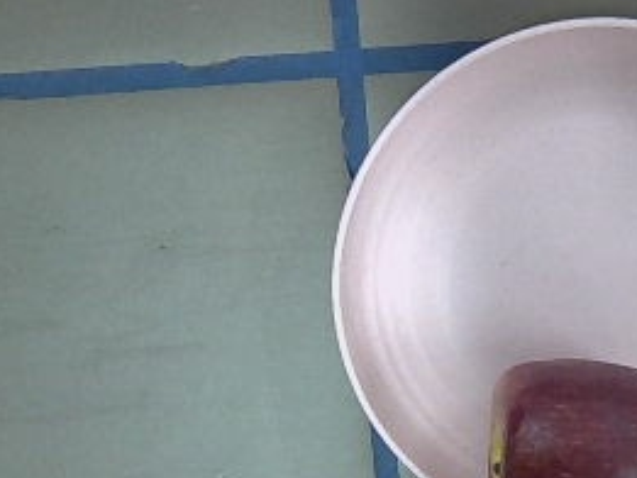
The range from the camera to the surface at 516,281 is four hundred forty-three millimetres.
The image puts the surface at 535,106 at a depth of four hundred twenty-eight millimetres.
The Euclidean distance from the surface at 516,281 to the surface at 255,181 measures one hundred eight millimetres.
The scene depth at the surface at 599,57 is four hundred fourteen millimetres.
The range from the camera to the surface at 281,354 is four hundred sixty-five millimetres.
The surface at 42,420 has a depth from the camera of four hundred eighty-two millimetres.
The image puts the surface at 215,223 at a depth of four hundred sixty millimetres.
